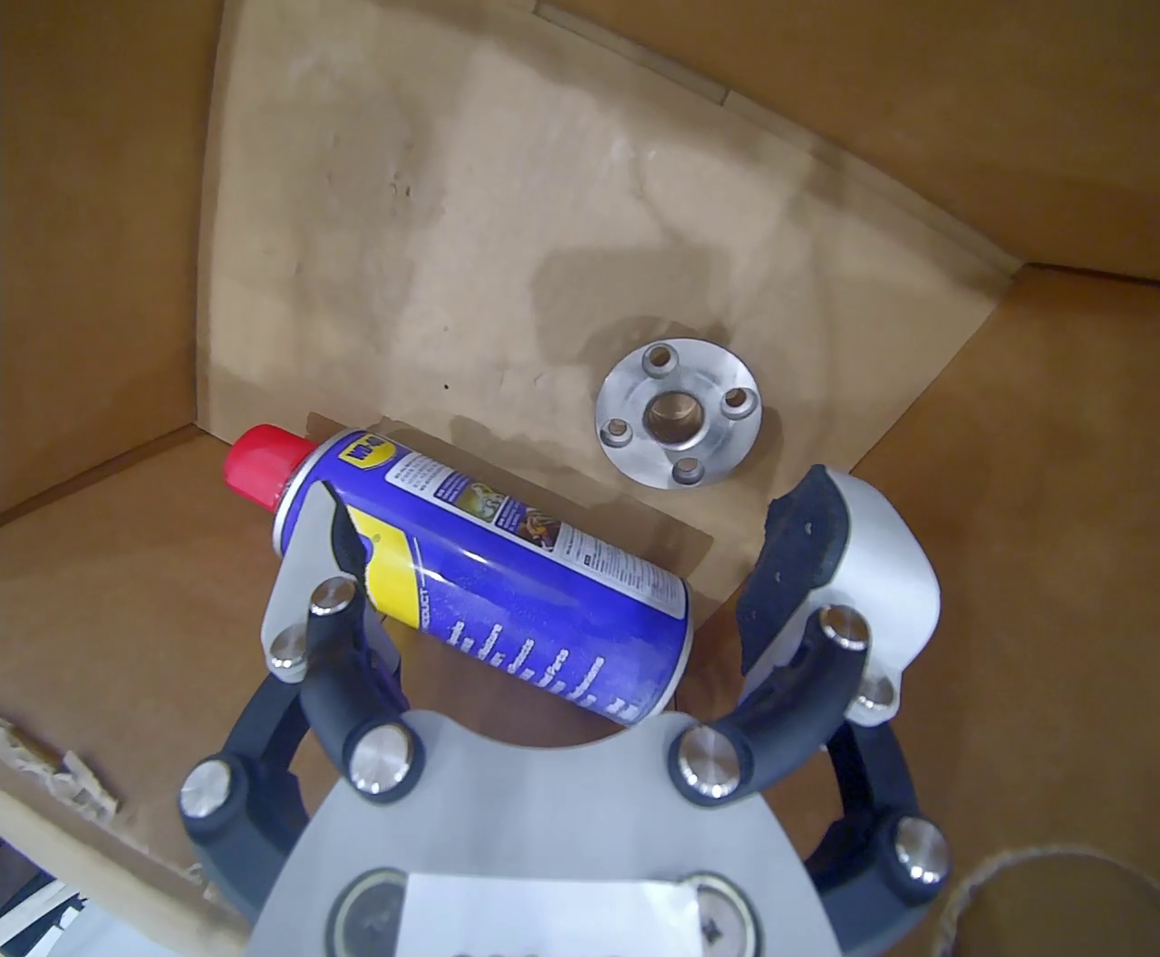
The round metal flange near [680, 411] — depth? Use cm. 15 centimetres.
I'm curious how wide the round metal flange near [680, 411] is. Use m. 0.06 metres.
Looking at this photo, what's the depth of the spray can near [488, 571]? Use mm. 153 millimetres.
